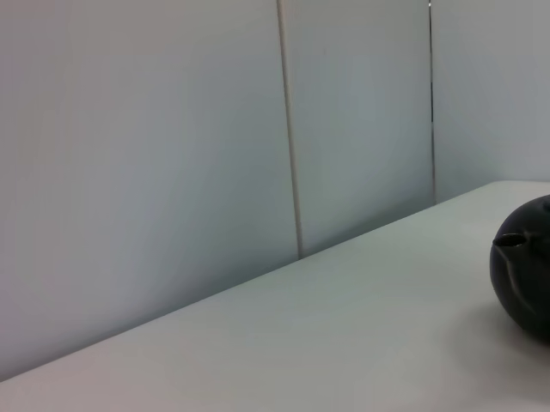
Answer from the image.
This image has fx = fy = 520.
Which one is farther, camera-wise: the teapot at column 526, row 274 or the spot at pixel column 475, row 111? -> The spot at pixel column 475, row 111
So how far away from us is the spot at pixel column 388, row 196 in this picture? -> 737 mm
Quick one: depth of the spot at pixel column 64, row 16? -> 370 mm
